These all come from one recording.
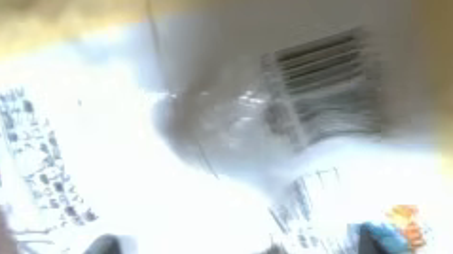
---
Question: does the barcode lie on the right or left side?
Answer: right

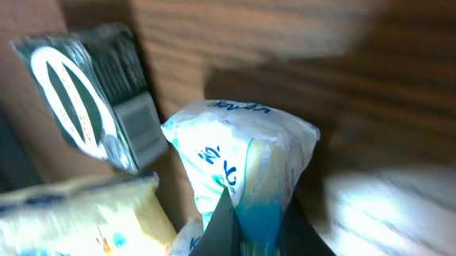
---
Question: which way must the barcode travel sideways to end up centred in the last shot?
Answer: right

